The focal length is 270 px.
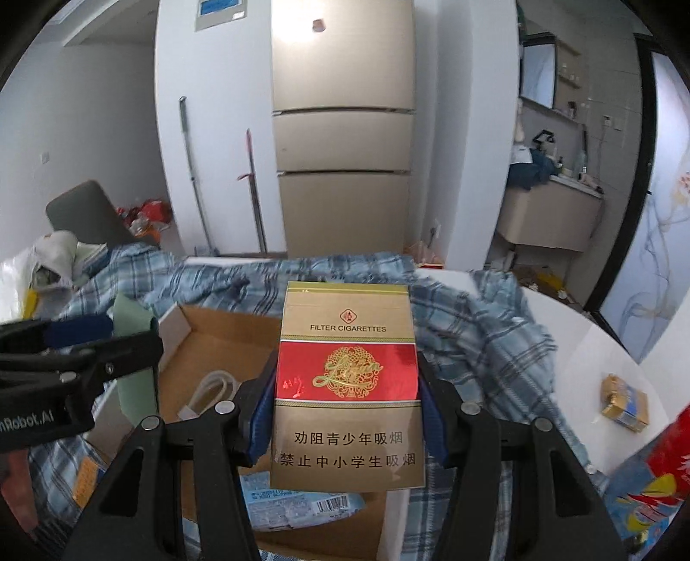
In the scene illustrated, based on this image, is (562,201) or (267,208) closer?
(562,201)

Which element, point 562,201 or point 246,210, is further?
point 246,210

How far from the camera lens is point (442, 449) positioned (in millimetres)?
65

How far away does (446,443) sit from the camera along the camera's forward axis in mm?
65

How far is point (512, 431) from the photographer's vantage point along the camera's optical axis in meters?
0.06

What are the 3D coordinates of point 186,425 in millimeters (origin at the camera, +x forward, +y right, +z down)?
(67, -52, 45)

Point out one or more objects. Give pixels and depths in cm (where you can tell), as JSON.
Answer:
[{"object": "white cable", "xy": [216, 389]}, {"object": "green booklet", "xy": [134, 328], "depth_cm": 11.4}, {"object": "blue plastic packet", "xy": [298, 501], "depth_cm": 12.2}, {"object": "white table", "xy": [574, 341]}]

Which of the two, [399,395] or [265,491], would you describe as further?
[265,491]

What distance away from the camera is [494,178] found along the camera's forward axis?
99.6 cm

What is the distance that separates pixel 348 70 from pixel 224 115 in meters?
0.87

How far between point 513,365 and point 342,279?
0.22 m

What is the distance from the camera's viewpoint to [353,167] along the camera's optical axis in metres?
0.94

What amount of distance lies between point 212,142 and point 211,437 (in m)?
1.69

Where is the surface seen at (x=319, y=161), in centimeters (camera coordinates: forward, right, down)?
(92.5, -9.4, -48.2)

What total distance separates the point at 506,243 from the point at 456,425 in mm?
1901

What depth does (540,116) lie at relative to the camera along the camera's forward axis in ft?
3.51

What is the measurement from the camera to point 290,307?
4.42 inches

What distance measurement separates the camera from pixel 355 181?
3.193ft
